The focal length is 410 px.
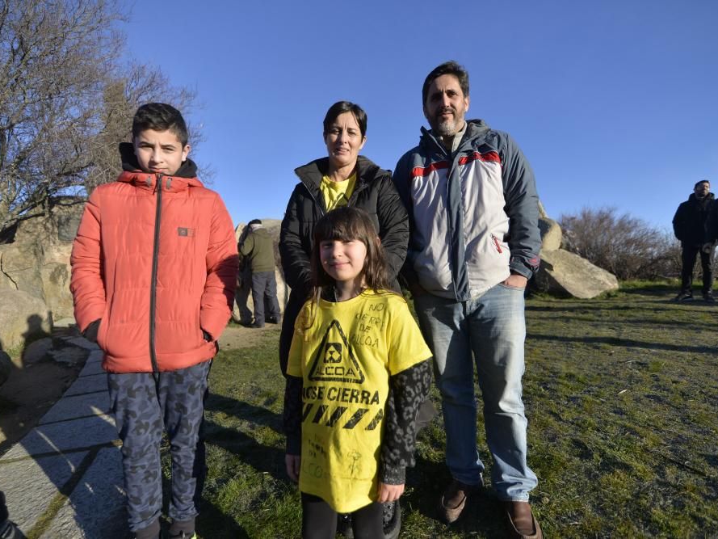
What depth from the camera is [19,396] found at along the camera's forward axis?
427cm

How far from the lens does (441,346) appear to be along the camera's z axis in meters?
2.10

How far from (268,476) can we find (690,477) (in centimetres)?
232

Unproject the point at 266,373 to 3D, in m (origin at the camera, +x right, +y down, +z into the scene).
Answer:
(-1.04, 1.18, 4.60)

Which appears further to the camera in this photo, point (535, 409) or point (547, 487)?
point (535, 409)

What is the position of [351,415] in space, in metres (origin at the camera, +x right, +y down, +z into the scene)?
(-0.03, 0.55, 1.52)

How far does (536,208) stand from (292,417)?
156 cm

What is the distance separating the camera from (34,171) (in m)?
10.1

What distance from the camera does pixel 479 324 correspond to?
2.02 m

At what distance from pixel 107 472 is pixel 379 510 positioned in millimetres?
1978

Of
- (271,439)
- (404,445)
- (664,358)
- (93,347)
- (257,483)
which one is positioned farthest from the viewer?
(93,347)

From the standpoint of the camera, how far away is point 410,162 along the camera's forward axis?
2.25 metres

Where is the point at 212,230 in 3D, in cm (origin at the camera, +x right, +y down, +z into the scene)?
(-75, -20, 208)

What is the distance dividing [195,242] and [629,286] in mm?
12206

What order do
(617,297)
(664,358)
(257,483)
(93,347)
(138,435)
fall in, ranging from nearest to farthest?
(138,435), (257,483), (664,358), (93,347), (617,297)

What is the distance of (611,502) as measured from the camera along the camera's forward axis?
1.99 metres

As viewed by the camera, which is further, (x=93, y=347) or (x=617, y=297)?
(x=617, y=297)

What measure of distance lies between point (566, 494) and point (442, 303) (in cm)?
116

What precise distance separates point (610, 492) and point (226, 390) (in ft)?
10.8

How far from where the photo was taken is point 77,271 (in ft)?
6.05

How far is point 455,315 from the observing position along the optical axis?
2071mm

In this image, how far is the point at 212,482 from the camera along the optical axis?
2421mm

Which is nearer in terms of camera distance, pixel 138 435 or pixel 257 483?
pixel 138 435
